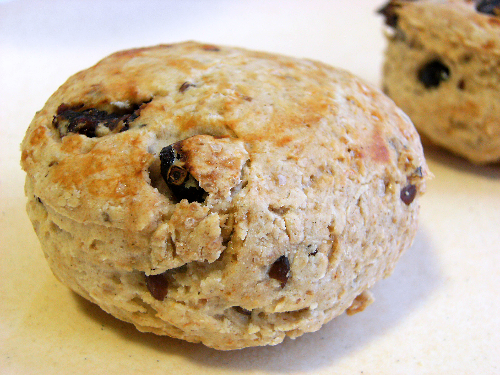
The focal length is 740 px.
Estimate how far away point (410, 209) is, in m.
0.146
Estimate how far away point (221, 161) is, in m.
0.127
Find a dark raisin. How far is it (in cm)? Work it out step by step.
Location: (93, 119)
Edge pixels: (52, 121), (138, 116)
Apparent span = √((138 − 52)² + (121 − 116)²) = 86 px
Real span ≈ 1.6 cm
Depth = focal length × real span ÷ apparent span = 740 × 1.6 ÷ 86 = 13.8 cm
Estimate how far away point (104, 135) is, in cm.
13.5
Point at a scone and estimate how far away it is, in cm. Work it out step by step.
Location: (222, 192)
Edge pixels: (27, 177), (417, 204)
Apparent span = √((417 − 27)² + (204 − 177)²) = 391 px
Real span ≈ 7.0 cm
Depth = focal length × real span ÷ apparent span = 740 × 7.0 ÷ 391 = 13.2 cm
